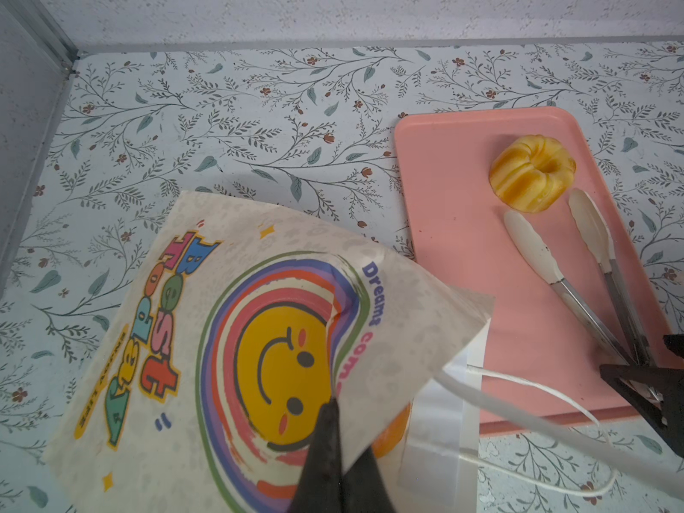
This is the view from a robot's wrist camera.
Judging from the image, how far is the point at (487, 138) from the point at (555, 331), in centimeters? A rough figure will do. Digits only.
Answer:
26
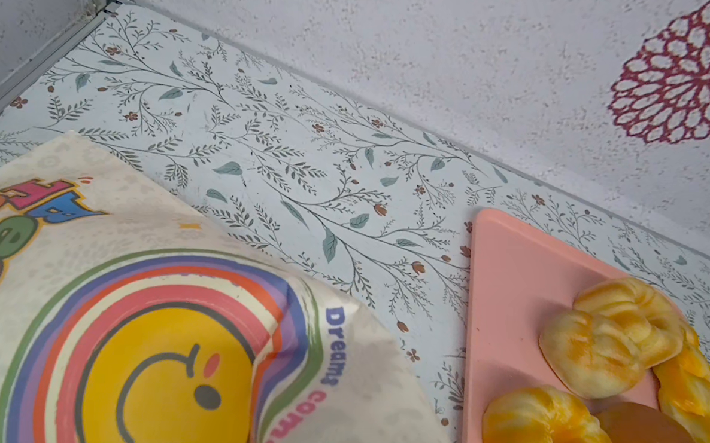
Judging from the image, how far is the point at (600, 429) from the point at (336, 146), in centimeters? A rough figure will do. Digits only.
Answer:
36
